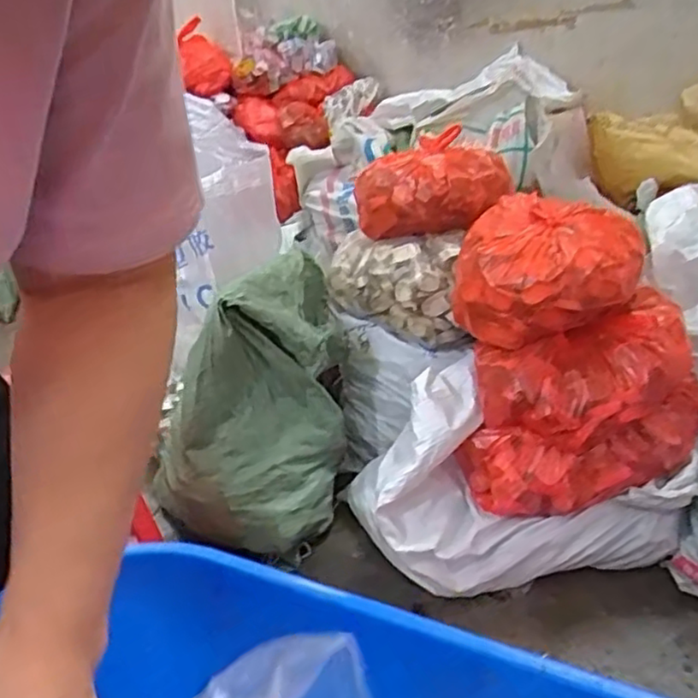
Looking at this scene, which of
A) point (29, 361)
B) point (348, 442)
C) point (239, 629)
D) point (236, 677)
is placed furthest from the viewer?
point (348, 442)

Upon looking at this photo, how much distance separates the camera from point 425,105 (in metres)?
2.25

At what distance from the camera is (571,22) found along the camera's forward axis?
2.13 meters

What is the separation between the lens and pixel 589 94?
6.838 ft

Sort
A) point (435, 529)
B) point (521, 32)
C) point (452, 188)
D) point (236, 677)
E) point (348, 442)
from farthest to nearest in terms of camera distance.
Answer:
point (521, 32) > point (348, 442) > point (452, 188) > point (435, 529) > point (236, 677)

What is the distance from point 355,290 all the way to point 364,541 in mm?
501

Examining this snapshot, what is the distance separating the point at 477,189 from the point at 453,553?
2.181 ft

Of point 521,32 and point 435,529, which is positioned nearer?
point 435,529

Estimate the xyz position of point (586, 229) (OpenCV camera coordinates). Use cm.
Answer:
(38.0, -19.1, 106.5)

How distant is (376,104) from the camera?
240.2cm

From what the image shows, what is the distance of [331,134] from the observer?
2336 mm

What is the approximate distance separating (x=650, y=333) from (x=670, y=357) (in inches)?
1.93

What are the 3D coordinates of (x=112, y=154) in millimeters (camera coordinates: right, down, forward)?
(-91, -75, 257)

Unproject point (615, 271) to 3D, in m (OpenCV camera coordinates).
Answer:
(0.402, -0.117, 1.006)

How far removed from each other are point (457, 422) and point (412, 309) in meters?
0.24

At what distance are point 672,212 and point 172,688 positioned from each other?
4.325 ft

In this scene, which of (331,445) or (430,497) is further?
(331,445)

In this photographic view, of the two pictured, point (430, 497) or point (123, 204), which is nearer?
point (123, 204)

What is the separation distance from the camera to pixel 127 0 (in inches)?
9.02

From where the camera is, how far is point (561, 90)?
6.865ft

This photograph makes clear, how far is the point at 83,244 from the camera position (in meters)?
0.27

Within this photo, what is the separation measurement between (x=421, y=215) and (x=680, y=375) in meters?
0.55

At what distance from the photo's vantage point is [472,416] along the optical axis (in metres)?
1.15
